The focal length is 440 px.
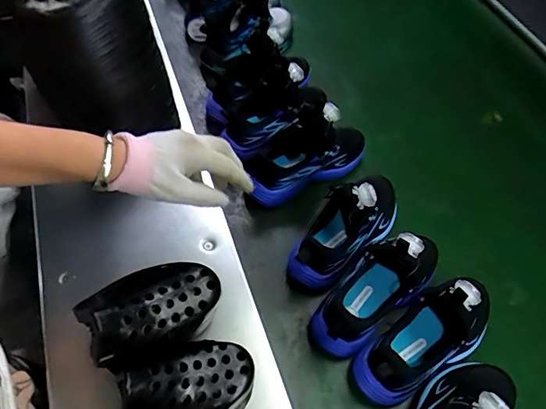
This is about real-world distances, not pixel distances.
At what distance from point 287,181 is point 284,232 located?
0.246 ft

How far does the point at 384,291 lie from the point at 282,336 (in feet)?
0.48

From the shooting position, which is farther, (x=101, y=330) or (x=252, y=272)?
(x=252, y=272)

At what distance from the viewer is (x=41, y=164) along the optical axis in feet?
1.24

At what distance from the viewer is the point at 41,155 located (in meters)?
0.38

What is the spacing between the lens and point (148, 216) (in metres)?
0.64

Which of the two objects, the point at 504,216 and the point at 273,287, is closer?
the point at 273,287

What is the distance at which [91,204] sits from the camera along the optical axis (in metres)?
0.69

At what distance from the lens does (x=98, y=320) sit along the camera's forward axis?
362mm

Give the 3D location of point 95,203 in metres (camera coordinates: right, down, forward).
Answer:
(-0.278, -0.002, 0.692)

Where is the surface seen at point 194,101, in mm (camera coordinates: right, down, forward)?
(-142, -184, 792)

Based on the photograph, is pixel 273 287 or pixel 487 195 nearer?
pixel 273 287

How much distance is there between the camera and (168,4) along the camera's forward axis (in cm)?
102.0

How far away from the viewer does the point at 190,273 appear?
0.44m

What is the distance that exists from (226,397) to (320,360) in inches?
6.04

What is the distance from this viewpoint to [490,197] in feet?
2.99

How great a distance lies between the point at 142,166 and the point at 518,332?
0.51m

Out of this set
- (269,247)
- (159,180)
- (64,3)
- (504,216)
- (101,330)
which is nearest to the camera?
(101,330)

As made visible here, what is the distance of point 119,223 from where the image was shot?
0.66 meters

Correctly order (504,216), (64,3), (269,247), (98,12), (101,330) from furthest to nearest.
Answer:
(504,216)
(269,247)
(98,12)
(64,3)
(101,330)

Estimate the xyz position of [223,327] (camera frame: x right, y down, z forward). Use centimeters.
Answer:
(-5.9, 14.6, 52.3)

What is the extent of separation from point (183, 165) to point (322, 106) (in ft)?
0.89

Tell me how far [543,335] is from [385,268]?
216 mm
